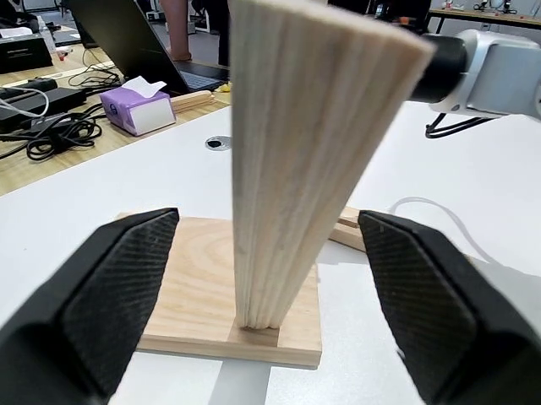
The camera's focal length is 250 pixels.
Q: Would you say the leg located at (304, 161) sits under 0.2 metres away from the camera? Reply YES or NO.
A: YES
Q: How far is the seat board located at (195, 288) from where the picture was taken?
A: 0.236 metres
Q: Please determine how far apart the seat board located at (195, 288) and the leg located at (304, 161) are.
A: 0.198 metres
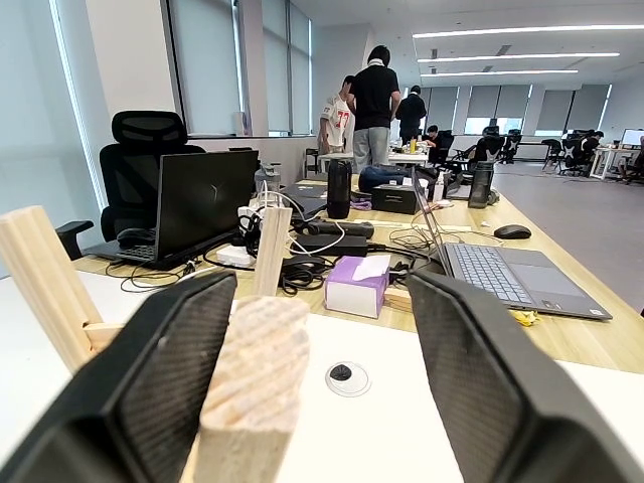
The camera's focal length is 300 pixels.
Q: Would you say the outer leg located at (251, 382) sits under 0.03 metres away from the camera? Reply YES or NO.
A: NO
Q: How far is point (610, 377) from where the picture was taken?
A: 0.385 metres
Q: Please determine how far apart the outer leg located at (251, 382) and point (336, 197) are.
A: 1.071 metres
